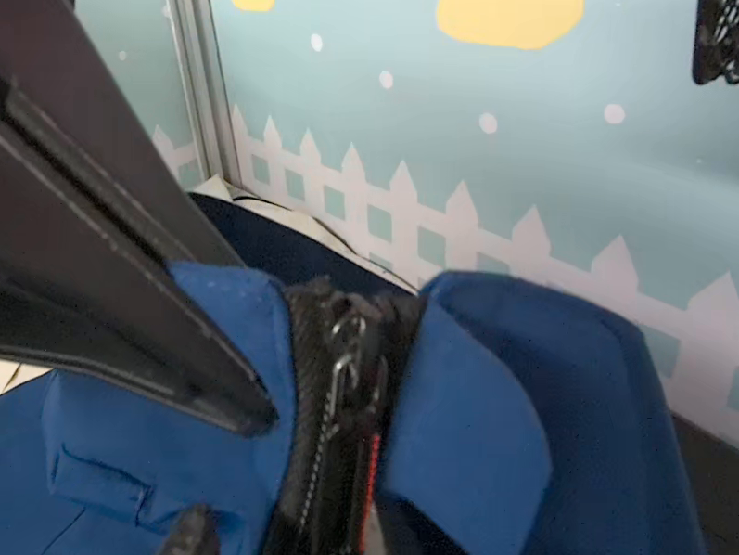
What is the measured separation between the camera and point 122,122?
9.0cm

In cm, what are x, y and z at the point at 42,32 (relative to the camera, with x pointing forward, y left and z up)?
(8.3, 4.8, 3.4)

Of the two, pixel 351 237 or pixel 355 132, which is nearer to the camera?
pixel 355 132

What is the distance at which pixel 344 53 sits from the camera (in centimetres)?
51.5

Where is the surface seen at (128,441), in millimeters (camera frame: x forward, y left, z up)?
(147, 58, -35)

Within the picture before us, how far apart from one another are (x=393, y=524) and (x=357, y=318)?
2.7cm

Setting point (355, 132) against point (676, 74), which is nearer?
point (676, 74)

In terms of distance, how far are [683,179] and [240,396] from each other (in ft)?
1.14

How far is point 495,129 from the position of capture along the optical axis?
17.56 inches

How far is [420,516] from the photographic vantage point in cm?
10.0

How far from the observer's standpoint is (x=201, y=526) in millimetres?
89

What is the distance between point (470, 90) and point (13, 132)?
1.309 ft

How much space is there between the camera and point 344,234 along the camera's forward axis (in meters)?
0.62

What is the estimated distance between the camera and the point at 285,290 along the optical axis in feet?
0.31

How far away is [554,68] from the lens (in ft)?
1.30

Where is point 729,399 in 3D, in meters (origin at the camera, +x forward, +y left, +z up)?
(0.417, -0.214, -0.065)

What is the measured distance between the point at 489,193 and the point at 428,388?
0.39 m

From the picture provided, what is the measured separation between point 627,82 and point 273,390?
0.34m

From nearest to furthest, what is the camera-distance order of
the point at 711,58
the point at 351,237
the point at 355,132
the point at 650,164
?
the point at 711,58, the point at 650,164, the point at 355,132, the point at 351,237

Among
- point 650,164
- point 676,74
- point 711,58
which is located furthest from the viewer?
point 650,164

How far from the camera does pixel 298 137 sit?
611mm

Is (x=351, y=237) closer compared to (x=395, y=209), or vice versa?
(x=395, y=209)

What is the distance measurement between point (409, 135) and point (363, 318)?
0.43 metres
